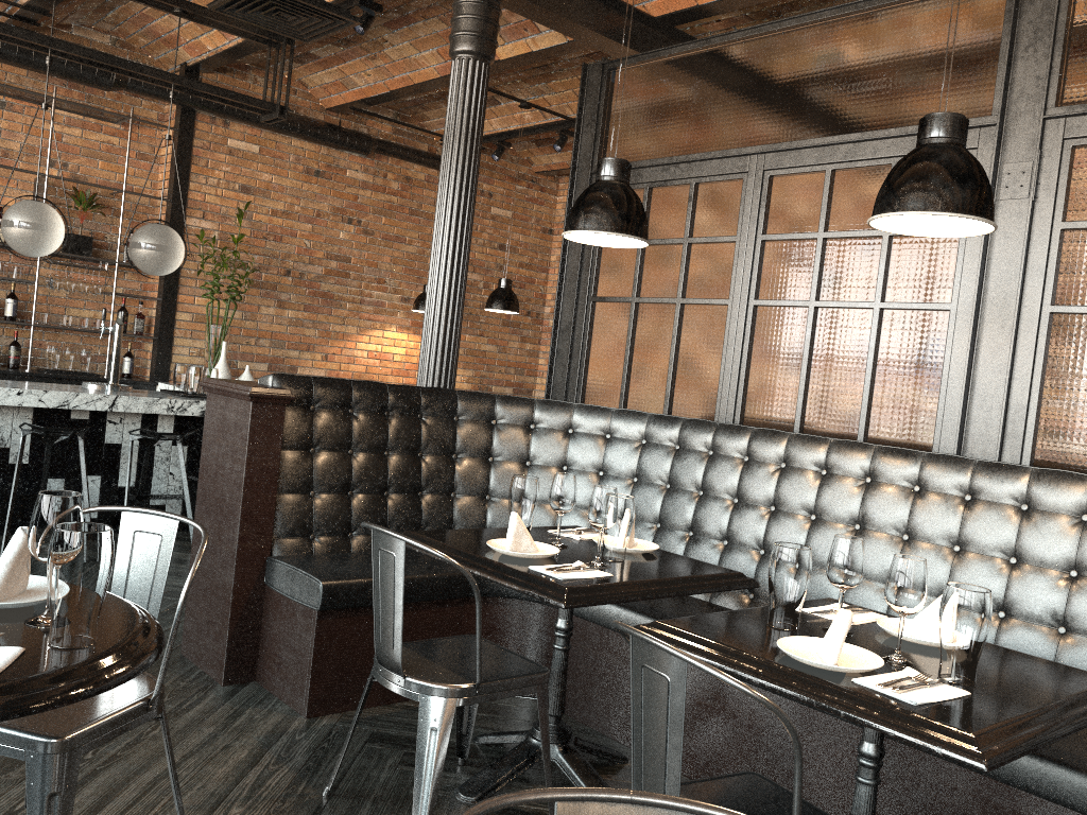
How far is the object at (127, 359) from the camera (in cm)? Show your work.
Edges: (129, 343), (125, 379)
Actual size ~ 30.5 cm
Size in the image = sqrt((129 - 125)**2 + (379 - 343)**2) = 36 px
Focal length ~ 940 px
Depth = focal length * actual size / size in the image = 940 * 30.5 / 36 = 796.4 cm
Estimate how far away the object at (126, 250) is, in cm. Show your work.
Edges: (129, 230), (132, 266)
Actual size ~ 29.4 cm
Size in the image = sqrt((132 - 129)**2 + (266 - 230)**2) = 36 px
Depth = focal length * actual size / size in the image = 940 * 29.4 / 36 = 767.7 cm
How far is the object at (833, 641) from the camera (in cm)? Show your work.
Edges: (777, 647), (852, 612)
Actual size ~ 18.7 cm
Size in the image = sqrt((852 - 777)**2 + (647 - 612)**2) = 83 px
Depth = focal length * actual size / size in the image = 940 * 18.7 / 83 = 211.8 cm
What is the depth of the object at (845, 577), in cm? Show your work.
Edges: (846, 534), (843, 610)
Actual size ~ 19.3 cm
Size in the image = sqrt((846 - 843)**2 + (610 - 534)**2) = 76 px
Depth = focal length * actual size / size in the image = 940 * 19.3 / 76 = 238.7 cm
